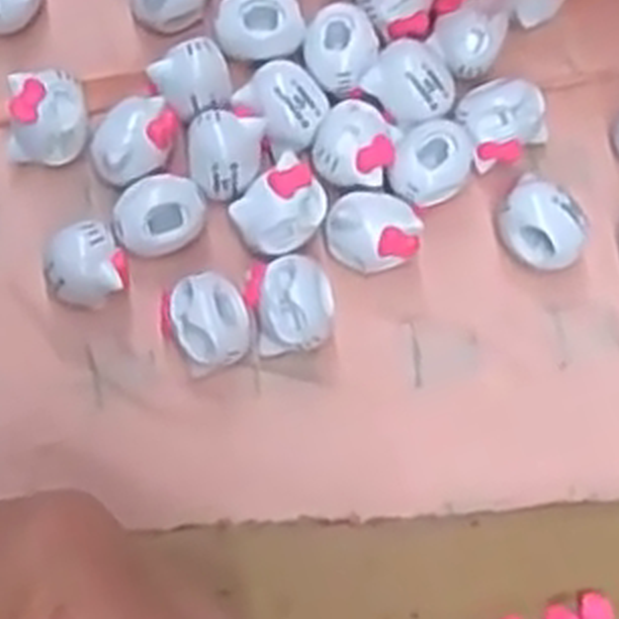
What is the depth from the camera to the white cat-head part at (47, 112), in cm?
33.4
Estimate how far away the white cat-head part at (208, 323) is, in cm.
32.5
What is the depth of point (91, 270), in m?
0.316
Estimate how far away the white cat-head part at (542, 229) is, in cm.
33.8
